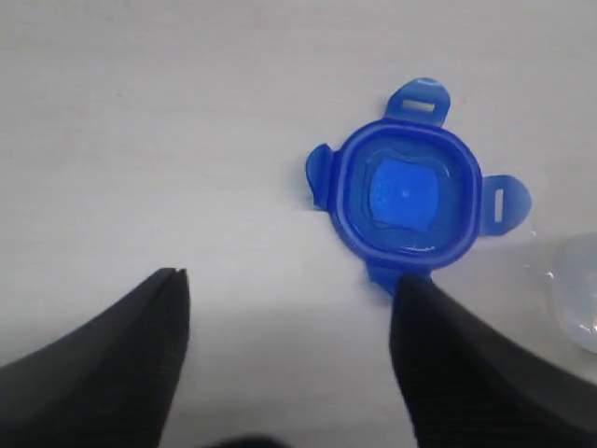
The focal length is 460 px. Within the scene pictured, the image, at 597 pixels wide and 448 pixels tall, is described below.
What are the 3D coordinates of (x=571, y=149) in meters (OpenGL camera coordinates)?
(0.159, 0.031, -0.268)

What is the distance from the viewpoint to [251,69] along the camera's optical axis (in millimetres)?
258

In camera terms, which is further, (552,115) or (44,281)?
(552,115)

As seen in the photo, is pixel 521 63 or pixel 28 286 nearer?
pixel 28 286

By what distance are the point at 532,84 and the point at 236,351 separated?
22.7cm

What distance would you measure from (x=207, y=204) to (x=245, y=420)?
0.345ft

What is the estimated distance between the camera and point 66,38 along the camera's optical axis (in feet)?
0.822

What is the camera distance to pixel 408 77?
268mm

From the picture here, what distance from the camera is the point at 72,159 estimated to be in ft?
0.772

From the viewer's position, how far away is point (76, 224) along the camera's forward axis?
228 mm

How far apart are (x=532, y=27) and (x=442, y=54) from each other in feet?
0.206

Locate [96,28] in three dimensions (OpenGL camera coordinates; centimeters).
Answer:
(-10.9, 9.5, -25.4)

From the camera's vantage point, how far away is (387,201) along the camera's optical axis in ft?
0.796

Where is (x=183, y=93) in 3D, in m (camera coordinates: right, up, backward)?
(-0.062, 0.059, -0.250)

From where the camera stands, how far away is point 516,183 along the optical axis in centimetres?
24.0

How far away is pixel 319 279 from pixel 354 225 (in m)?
0.033

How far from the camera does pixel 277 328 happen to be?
22.7 cm

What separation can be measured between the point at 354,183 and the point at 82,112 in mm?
147

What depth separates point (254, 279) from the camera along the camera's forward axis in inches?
9.11
